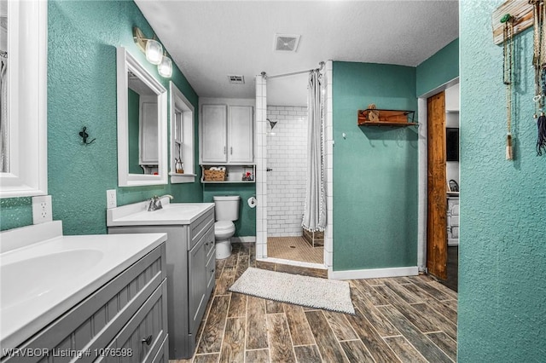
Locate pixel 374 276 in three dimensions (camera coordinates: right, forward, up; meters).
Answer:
(1.15, 2.49, -1.07)

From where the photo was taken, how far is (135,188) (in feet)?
5.48

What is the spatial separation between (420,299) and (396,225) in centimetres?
76

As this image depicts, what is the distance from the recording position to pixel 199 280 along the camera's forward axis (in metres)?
1.57

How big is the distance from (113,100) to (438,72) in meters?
2.89

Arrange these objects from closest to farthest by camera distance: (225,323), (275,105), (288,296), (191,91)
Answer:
(225,323) < (288,296) < (191,91) < (275,105)

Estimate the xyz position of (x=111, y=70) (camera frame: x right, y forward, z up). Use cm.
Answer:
(-102, 140, 71)

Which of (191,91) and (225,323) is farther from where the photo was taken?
(191,91)

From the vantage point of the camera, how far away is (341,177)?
246 centimetres

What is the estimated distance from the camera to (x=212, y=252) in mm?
1958

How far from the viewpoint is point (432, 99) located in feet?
8.11

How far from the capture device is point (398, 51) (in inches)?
89.0

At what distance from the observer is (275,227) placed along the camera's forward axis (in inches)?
155

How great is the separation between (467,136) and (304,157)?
321 centimetres

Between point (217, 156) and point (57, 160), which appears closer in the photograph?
point (57, 160)

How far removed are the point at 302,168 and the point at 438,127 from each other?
2.07 m

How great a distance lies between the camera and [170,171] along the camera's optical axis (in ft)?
7.65

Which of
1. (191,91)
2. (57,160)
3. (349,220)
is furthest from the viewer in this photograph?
(191,91)

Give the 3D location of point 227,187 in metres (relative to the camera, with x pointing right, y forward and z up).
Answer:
(-0.77, 3.73, -0.11)

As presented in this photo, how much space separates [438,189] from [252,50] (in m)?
2.48

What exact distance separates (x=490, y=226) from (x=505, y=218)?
60 millimetres

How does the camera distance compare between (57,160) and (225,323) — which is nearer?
(57,160)

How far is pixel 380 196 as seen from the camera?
2498 millimetres
